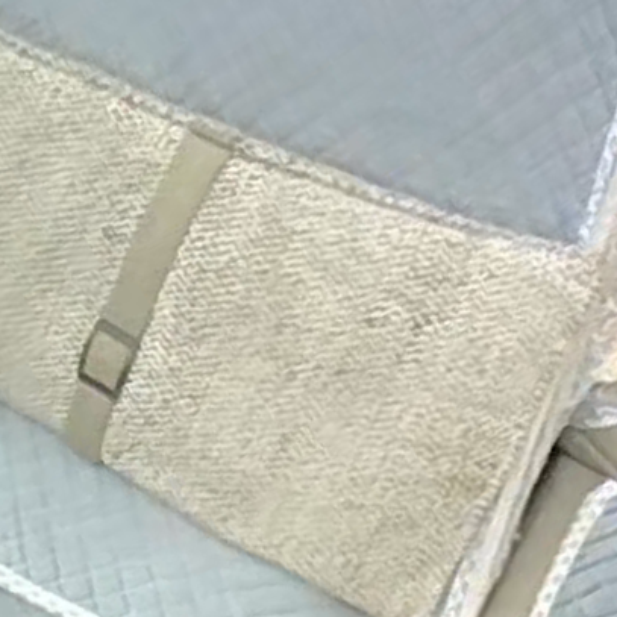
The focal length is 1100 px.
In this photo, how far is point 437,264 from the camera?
75.7cm

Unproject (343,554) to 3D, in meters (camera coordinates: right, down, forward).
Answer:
(0.025, 0.176, 0.778)

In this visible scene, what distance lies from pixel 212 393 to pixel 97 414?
104 millimetres

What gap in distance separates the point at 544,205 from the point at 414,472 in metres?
0.207

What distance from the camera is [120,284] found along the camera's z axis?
2.658ft

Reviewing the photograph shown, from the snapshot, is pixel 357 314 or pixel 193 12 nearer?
pixel 357 314

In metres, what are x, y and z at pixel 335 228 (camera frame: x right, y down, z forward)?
(0.019, -0.055, 0.767)

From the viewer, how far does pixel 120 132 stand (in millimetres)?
822

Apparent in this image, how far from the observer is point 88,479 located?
0.867 metres

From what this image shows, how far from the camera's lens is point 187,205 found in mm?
790

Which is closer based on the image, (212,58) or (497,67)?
(497,67)

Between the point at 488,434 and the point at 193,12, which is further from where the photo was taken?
the point at 193,12

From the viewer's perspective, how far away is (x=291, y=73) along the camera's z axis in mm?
843

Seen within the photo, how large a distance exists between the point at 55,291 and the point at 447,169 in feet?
1.012

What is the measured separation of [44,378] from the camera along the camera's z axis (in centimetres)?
85.0

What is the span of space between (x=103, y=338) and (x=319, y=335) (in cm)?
17.0

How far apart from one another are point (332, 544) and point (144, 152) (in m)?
0.316

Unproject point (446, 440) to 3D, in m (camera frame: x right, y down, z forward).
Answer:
(0.096, 0.092, 0.764)

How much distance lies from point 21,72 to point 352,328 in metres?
0.328

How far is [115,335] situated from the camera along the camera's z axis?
0.815 metres

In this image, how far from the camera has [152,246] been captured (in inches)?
31.41
